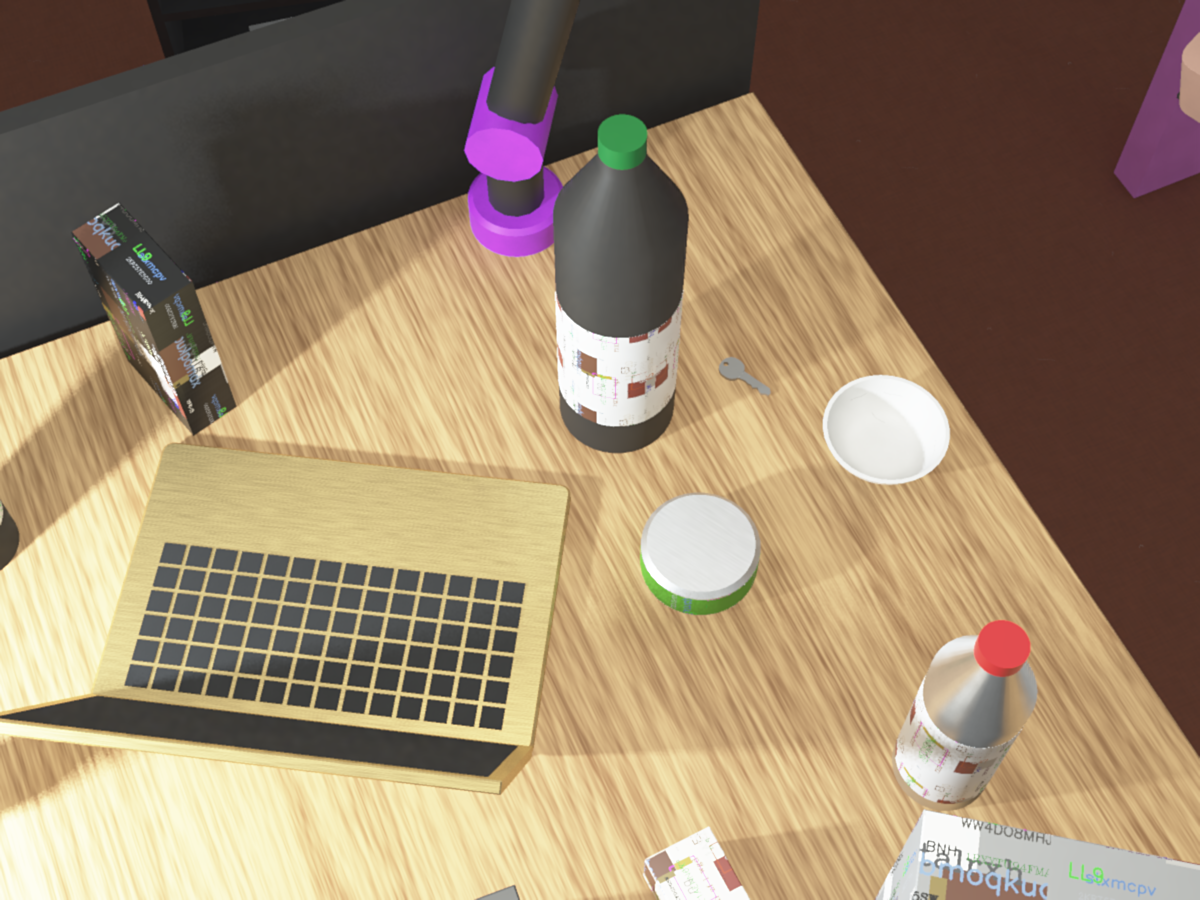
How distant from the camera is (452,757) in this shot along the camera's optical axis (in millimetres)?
1011

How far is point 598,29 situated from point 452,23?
0.134 metres

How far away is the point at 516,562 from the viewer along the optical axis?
3.909 ft

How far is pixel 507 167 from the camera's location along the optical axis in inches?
49.30

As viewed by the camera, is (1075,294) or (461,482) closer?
(461,482)

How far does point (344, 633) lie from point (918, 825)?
1.454ft

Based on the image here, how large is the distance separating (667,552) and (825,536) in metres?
0.127

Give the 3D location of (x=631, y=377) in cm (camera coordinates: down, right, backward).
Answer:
(-5.1, 2.2, -116.1)

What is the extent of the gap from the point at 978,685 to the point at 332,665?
1.458ft

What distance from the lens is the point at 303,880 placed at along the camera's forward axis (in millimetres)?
1088

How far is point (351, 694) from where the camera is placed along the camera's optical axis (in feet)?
3.738

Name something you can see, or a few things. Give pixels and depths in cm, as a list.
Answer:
- bottle [619,292]: 107.1 cm
- key [739,373]: 128.3 cm

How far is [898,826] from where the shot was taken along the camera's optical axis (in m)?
1.107

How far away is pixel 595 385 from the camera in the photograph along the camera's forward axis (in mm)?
1174

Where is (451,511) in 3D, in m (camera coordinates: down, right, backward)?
(0.045, -0.108, -1.212)

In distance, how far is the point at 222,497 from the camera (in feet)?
3.994

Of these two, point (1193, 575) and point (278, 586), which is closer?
point (278, 586)

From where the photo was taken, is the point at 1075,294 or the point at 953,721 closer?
the point at 953,721
